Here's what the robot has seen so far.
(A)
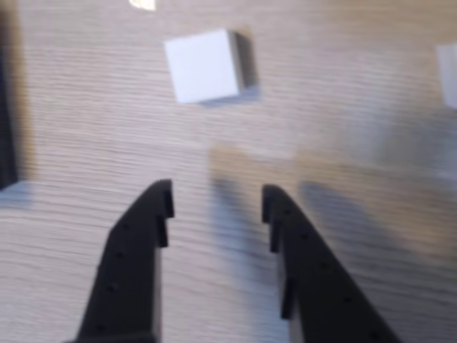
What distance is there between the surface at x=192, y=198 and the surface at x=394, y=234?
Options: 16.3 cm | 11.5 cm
11.5 cm
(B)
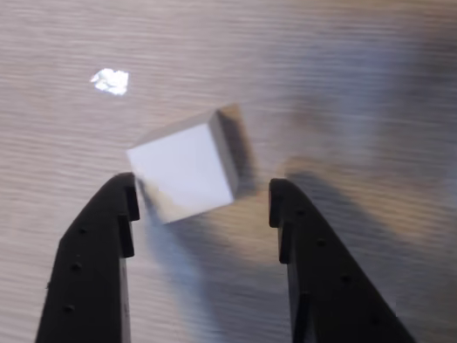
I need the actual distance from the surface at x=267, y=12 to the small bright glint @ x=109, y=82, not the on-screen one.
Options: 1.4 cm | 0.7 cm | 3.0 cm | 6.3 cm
6.3 cm
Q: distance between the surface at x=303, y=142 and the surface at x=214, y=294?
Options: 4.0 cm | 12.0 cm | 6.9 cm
6.9 cm
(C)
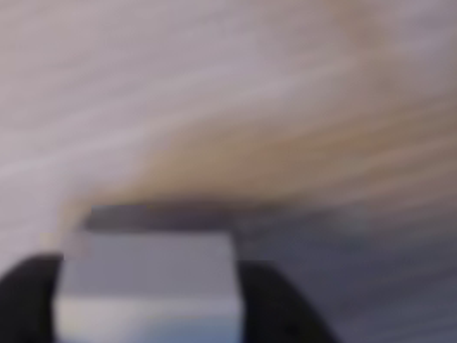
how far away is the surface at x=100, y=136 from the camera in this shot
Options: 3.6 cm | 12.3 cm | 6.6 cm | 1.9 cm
12.3 cm
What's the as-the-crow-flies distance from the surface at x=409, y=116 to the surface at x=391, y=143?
0.5 cm
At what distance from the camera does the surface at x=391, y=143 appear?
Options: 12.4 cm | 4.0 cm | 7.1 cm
12.4 cm
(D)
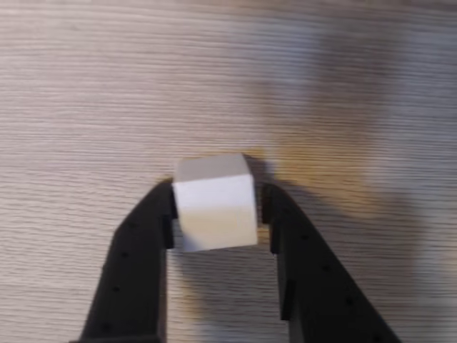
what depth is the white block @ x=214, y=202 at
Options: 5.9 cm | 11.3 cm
11.3 cm
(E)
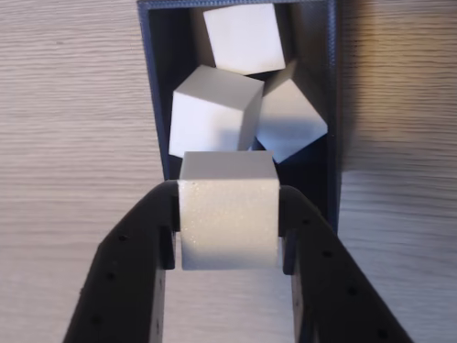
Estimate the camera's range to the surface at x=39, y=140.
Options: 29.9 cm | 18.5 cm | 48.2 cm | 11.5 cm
18.5 cm
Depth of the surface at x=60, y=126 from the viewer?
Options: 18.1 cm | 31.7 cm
18.1 cm
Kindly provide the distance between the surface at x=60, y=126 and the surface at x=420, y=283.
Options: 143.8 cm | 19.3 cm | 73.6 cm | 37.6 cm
19.3 cm
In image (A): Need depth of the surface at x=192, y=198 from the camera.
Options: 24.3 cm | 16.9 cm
16.9 cm
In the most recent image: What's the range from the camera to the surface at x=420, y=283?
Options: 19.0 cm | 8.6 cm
19.0 cm
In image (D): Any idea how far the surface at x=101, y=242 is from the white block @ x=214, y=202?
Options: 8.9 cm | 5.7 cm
5.7 cm
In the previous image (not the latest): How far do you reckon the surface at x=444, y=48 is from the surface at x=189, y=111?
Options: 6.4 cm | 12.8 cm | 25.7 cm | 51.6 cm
12.8 cm
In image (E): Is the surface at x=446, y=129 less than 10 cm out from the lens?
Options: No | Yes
No
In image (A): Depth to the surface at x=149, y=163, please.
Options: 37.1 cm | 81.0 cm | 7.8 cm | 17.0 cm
17.0 cm
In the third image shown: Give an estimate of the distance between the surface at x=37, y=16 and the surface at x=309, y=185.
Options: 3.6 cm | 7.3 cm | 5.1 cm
5.1 cm
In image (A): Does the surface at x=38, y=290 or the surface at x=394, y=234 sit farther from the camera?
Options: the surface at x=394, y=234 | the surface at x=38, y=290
the surface at x=38, y=290
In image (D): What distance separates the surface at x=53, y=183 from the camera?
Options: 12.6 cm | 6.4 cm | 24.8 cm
12.6 cm
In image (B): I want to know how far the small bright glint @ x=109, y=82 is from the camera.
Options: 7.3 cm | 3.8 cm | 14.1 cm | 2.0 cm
14.1 cm
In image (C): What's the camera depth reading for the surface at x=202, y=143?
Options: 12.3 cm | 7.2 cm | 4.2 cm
12.3 cm
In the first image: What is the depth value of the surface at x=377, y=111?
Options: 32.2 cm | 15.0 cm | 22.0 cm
15.0 cm
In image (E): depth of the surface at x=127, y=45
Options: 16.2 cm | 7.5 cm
16.2 cm
